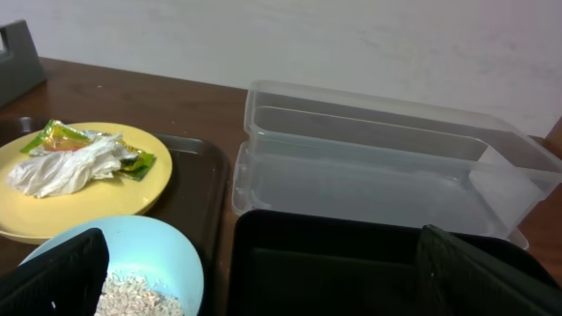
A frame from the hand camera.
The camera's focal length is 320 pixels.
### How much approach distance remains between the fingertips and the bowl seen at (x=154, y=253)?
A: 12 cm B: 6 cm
A

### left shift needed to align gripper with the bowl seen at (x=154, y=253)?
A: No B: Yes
B

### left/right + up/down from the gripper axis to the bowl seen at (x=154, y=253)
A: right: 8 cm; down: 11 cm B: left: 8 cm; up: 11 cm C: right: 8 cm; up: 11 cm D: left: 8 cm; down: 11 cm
D

